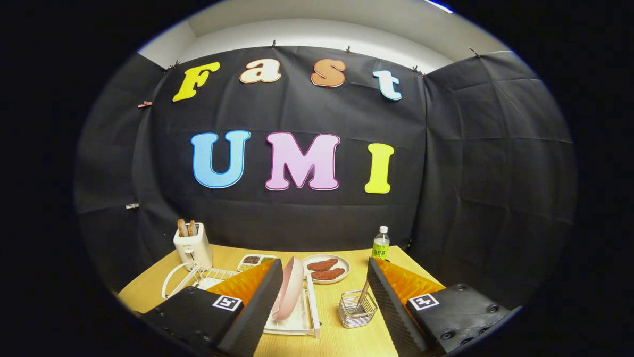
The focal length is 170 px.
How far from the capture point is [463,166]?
0.71 meters

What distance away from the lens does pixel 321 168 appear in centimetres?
85.6

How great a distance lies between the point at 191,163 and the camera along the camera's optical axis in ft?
2.44

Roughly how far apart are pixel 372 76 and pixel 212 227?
4.500ft

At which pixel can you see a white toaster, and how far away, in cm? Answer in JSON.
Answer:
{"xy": [193, 248], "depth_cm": 46.2}

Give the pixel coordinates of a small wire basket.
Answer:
(361,313)

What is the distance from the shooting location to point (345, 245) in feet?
2.88

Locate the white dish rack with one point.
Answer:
[305,321]

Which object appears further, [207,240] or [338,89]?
[338,89]

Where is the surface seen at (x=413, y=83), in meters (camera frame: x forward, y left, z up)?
(0.935, -0.674, 0.813)

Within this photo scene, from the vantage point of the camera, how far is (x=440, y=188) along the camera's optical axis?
0.84 meters

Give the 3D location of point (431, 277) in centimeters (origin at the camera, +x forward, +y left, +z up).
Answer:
(44.1, -42.3, -41.8)

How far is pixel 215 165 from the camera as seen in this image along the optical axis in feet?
2.52

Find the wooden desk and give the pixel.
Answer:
[324,342]

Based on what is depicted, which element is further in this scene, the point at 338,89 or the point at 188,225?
the point at 338,89

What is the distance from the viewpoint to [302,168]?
33.10 inches

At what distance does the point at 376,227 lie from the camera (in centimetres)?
91.3

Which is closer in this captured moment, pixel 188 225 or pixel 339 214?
pixel 188 225

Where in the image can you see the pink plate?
(290,295)

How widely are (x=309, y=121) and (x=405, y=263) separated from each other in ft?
2.85

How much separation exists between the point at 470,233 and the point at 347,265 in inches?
27.38

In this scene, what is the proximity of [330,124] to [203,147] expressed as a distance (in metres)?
0.68
